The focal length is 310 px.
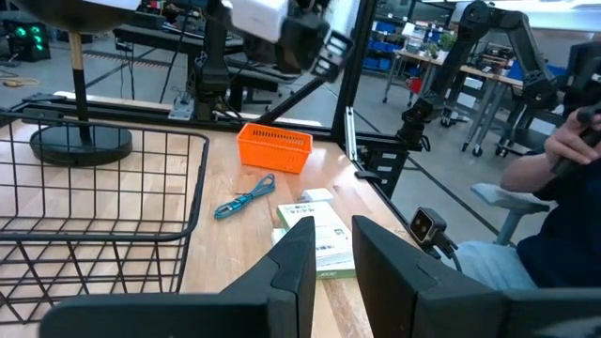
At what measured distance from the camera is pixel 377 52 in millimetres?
4844

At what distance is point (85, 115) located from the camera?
21.40 inches

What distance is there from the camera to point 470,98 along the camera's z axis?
401.9cm

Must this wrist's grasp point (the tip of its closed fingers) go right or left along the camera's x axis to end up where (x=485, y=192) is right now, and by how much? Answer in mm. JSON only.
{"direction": "right", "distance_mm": 414}

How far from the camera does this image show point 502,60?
3.328 m

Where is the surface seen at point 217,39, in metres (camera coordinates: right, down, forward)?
(-0.193, -0.298, 0.682)

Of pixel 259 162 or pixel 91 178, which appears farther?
pixel 259 162

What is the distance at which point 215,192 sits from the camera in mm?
520

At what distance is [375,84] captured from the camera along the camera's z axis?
508.9 cm

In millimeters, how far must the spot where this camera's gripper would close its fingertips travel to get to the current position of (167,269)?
312

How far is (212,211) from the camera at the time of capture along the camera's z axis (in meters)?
0.472

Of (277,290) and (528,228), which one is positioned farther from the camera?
(528,228)

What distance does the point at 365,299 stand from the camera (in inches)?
3.49

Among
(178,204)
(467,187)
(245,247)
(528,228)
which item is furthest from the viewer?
(467,187)

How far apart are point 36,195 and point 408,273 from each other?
0.536 m

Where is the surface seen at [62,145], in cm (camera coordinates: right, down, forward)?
(-38.5, -4.3, 48.1)

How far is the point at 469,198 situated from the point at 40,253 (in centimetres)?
275.5

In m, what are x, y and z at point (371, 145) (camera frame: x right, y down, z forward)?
(0.198, -0.078, 0.881)

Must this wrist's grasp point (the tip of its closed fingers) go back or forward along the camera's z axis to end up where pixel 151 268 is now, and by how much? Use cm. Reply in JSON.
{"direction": "forward", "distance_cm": 24.3}

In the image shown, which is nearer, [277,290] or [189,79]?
[277,290]

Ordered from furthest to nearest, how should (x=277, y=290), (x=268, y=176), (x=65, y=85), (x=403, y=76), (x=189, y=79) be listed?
(x=403, y=76) → (x=65, y=85) → (x=189, y=79) → (x=268, y=176) → (x=277, y=290)

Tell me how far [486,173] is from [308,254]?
3.597 metres

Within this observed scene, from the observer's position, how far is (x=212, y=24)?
660 mm

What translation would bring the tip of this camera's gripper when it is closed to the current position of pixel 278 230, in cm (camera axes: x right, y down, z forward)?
(-4.5, 6.5, 32.6)

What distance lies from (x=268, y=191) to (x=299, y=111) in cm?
43.3

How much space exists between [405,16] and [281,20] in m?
5.092

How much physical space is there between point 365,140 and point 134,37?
105.1cm
